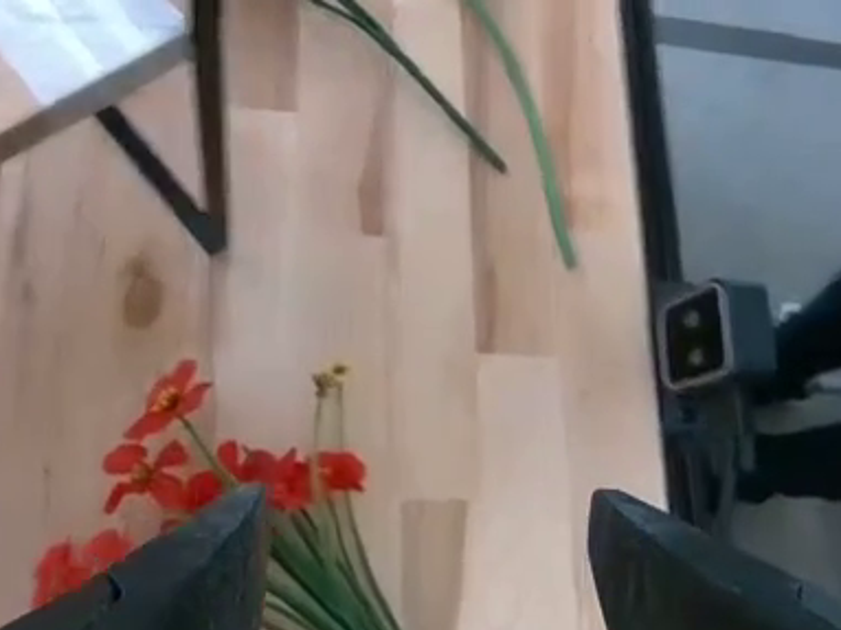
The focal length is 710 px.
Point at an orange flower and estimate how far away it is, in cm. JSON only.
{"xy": [178, 396], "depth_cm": 25.8}
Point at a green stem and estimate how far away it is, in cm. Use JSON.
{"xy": [543, 145], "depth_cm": 37.5}
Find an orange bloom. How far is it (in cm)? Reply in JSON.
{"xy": [339, 464], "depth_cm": 30.7}
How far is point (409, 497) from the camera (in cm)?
32.3
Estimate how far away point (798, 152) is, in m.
1.508
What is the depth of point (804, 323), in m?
1.100
